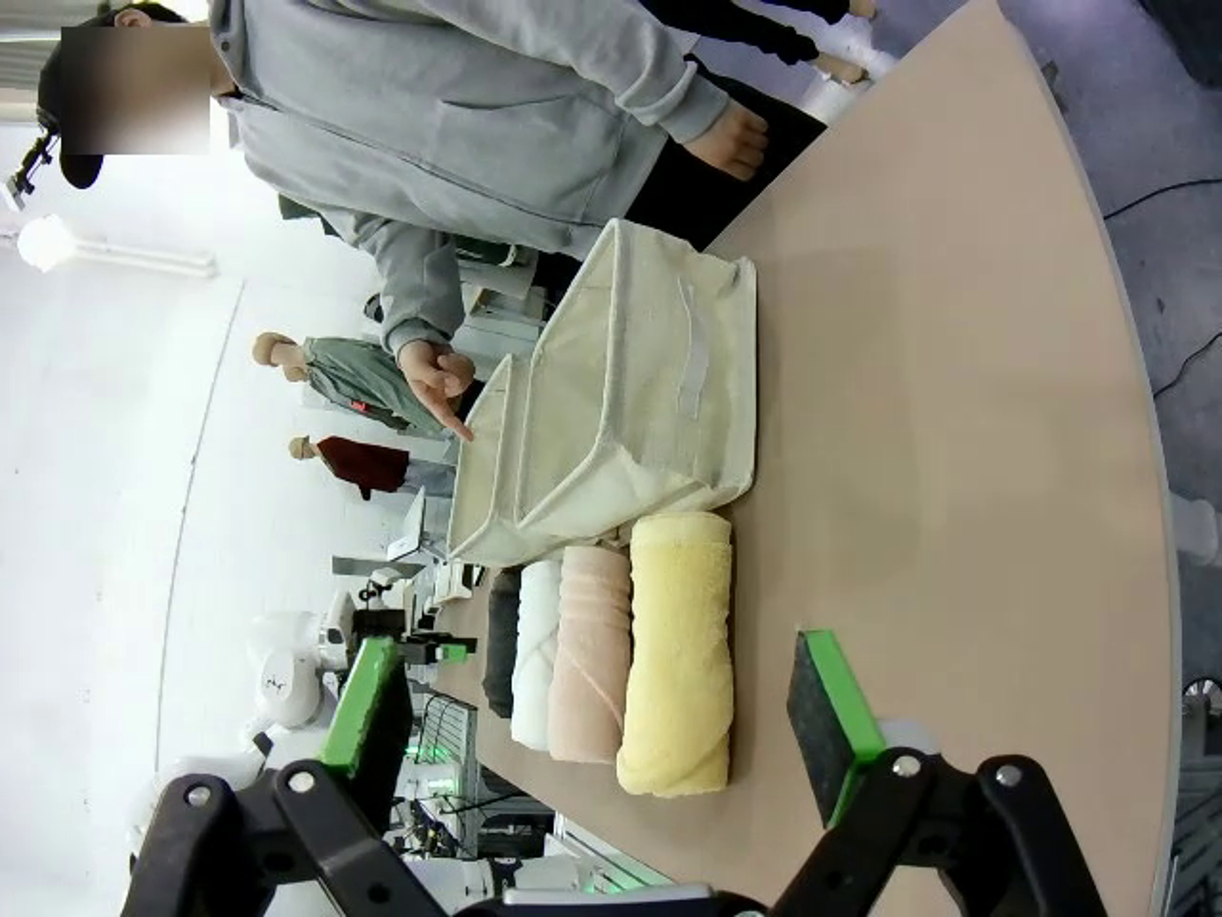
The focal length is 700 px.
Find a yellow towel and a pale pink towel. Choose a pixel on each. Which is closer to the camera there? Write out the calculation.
Yellow towel: pixel (680, 679), depth ≈ 48.0 cm
Pale pink towel: pixel (592, 644), depth ≈ 64.5 cm
Comparison: 48.0 < 64.5
Closer to the camera: yellow towel
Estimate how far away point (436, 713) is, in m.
2.71
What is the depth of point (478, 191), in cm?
71.6
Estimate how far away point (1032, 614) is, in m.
0.28
